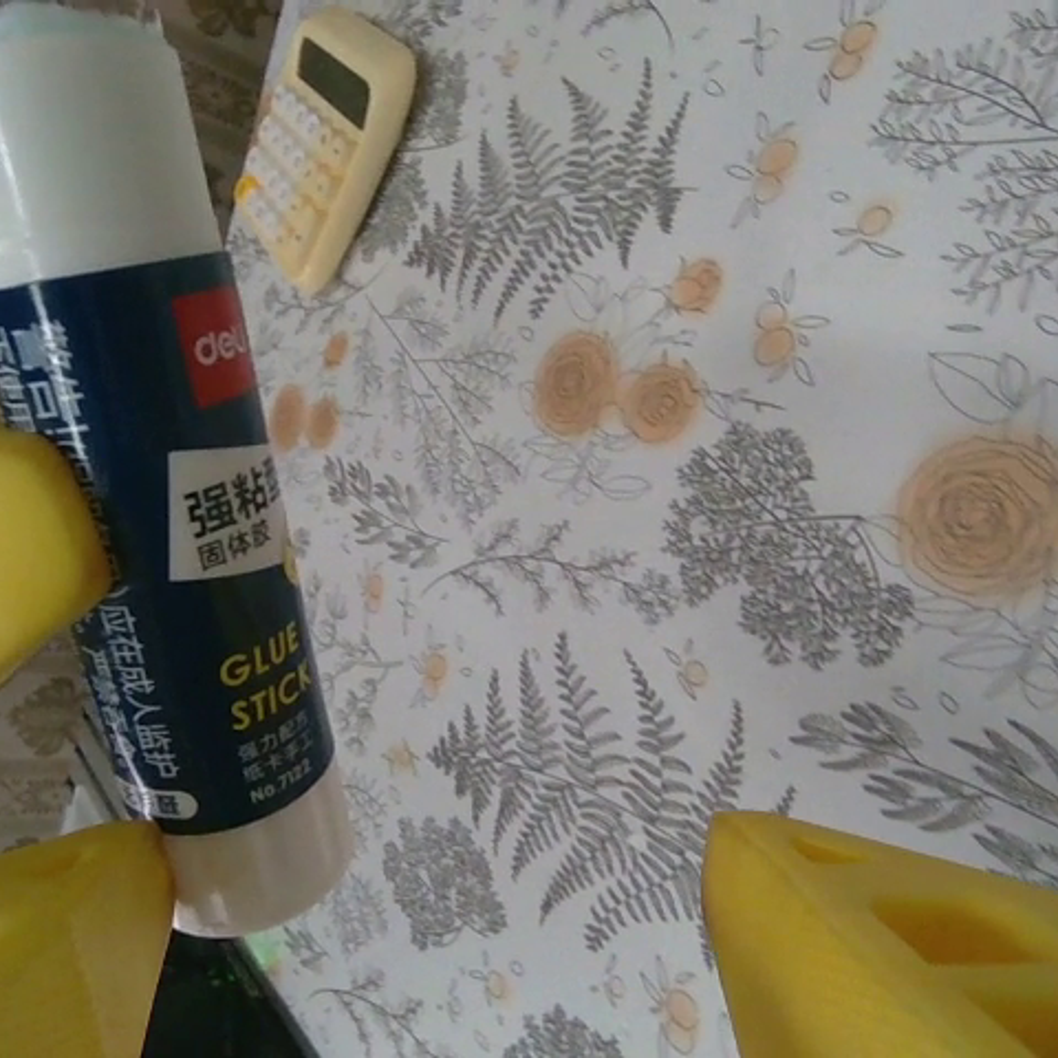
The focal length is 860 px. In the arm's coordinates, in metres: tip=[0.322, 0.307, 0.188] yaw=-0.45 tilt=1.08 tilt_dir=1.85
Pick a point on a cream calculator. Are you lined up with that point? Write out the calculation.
Cream calculator: at (338, 104)
Spot straight below the gripper: (1013, 800)
Error right in the image ≈ -0.236 m
Error up in the image ≈ 0.344 m
Image right, in the arm's axes = (cos(yaw), sin(yaw)) = (cos(-0.45), sin(-0.45)) = (0.900, -0.435)
Image up, in the arm's axes = (-sin(yaw), cos(yaw)) = (0.435, 0.900)
Move = error right × image right + error up × image up = -0.236 × (0.900, -0.435) + 0.344 × (0.435, 0.900) = (-0.063, 0.412) m
Goal = tip + move = (0.322, 0.307) + (-0.063, 0.412) = (0.259, 0.719) m
Length of the move = √((-0.063)² + 0.412²) = 0.417 m
Lined up (within 0.02 m)? 0.417 ≥ 0.02, so no
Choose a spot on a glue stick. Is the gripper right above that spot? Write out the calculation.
Glue stick: at (54, 120)
Spot straight below the gripper: (1013, 800)
Error right in the image ≈ 0.015 m, after correcting for the viewing angle (in raw pixels, the point is left of the landing spot)
Error up in the image ≈ 0.059 m
Image right, in the arm's axes = (cos(yaw), sin(yaw)) = (cos(-0.45), sin(-0.45)) = (0.900, -0.435)
Image up, in the arm's axes = (-sin(yaw), cos(yaw)) = (0.435, 0.900)
Move = error right × image right + error up × image up = 0.015 × (0.900, -0.435) + 0.059 × (0.435, 0.900) = (0.039, 0.047) m
Goal = tip + move = (0.322, 0.307) + (0.039, 0.047) = (0.361, 0.354) m
Length of the move = √(0.039² + 0.047²) = 0.061 m
Lined up (within 0.02 m)? 0.061 ≥ 0.02, so no
